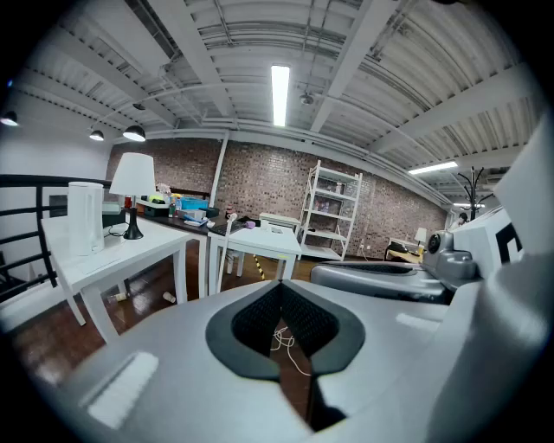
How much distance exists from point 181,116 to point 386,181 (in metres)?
6.023

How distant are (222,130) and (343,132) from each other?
2.915m

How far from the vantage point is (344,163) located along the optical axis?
2.971 meters

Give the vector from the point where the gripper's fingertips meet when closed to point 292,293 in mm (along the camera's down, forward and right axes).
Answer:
(3, -20, 3)

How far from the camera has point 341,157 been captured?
9.659 ft

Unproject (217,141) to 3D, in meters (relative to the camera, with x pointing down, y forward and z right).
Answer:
(-1.939, 2.809, -1.495)

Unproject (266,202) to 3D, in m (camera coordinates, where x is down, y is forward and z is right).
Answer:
(-0.385, 3.065, -0.275)

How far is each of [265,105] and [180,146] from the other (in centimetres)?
244.5

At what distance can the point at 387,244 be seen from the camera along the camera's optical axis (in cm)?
329.6

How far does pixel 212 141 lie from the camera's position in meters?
2.803

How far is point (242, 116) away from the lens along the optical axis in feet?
8.650

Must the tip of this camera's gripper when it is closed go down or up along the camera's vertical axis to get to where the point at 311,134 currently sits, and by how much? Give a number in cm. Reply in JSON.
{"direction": "up", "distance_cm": 182.8}

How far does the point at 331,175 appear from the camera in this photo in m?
2.537

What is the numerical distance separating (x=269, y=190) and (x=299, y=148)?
127.3 centimetres

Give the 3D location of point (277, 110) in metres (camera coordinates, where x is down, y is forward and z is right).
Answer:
(-1.613, 1.604, -0.005)

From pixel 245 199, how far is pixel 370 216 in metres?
3.372

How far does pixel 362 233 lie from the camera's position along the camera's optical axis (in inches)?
126.30

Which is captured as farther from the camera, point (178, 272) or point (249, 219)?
point (249, 219)

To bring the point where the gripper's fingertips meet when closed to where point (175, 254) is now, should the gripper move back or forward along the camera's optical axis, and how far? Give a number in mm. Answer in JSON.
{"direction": "forward", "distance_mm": 491}

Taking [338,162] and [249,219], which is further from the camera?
[338,162]

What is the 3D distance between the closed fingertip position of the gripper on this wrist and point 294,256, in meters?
0.716

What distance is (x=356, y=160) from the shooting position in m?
2.956

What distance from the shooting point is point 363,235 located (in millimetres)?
3218

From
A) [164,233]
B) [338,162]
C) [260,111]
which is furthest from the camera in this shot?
[338,162]

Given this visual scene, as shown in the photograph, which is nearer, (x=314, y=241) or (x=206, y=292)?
(x=206, y=292)

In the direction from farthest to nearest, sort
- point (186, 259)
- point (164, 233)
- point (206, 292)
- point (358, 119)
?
1. point (358, 119)
2. point (186, 259)
3. point (206, 292)
4. point (164, 233)

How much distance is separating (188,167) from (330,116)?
11.564 ft
